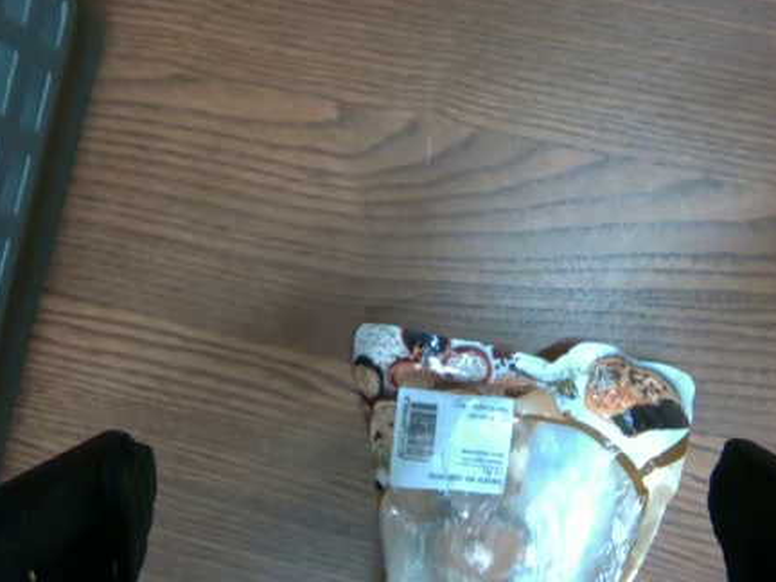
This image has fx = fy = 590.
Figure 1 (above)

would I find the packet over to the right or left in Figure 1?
right
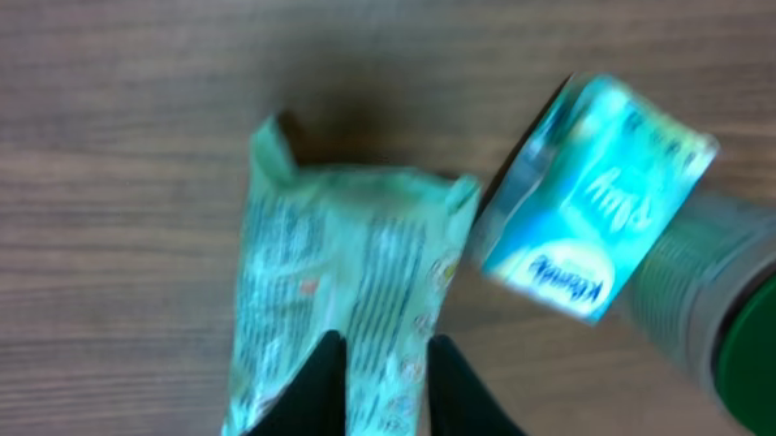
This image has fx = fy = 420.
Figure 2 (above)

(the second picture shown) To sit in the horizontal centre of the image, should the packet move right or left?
left
